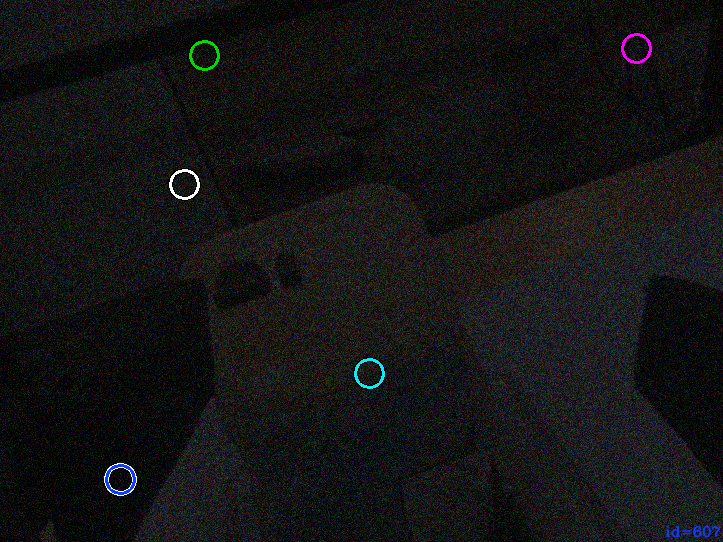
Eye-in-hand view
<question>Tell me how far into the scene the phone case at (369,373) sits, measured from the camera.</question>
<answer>The depth is 153 mm.</answer>
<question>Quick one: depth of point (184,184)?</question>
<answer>Somewhere near 1265 mm.</answer>
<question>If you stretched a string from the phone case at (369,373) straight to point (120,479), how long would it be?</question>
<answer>Looks like 94 mm.</answer>
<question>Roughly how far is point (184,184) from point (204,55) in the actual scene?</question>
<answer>I'd say 318 mm.</answer>
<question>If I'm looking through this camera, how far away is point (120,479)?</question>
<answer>That's 66 mm.</answer>
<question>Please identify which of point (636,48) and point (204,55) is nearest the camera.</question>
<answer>Point (204,55) is nearer the lens.</answer>
